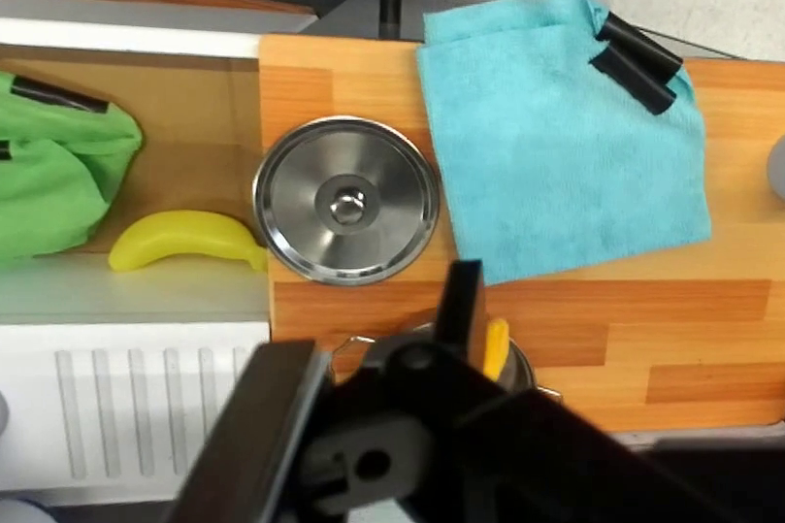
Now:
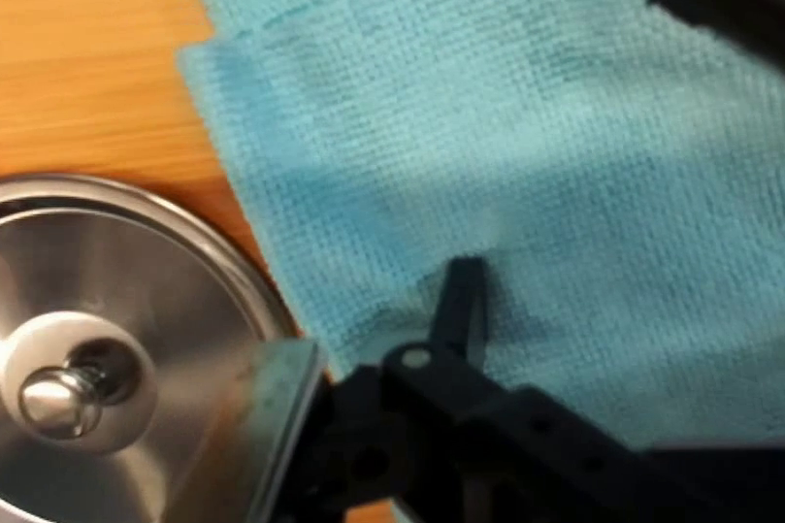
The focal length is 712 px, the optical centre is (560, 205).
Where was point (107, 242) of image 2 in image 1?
[371, 147]
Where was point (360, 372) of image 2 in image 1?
on the gripper
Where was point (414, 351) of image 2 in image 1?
on the gripper
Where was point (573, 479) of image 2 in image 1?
on the gripper
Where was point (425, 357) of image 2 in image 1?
on the gripper
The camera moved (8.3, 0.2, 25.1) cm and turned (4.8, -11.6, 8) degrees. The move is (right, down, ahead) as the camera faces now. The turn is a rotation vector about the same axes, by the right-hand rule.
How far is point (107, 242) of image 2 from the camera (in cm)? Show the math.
Match in image 1: (371, 147)
Lens distortion: small
Corrected for the turn = (371, 147) rotated by (-4.8, 11.6, -8) degrees = (517, 224)
Disparity in x = 517 - 107 = 410 px
Pixels from centre = 517 - 560 = -43 px
Depth = (focal length * move right - pixels from centre * move ahead) / disparity = (712 * 8.3 - (-43) * 25.1) / 410 = (5909.6 - (-1079.3)) / 410 = 6988.9 / 410 = 17.0 cm
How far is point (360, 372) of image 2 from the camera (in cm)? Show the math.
Match in image 1: it moves with the camera, so can't triangulate
Estimated depth ~ 11.9 cm
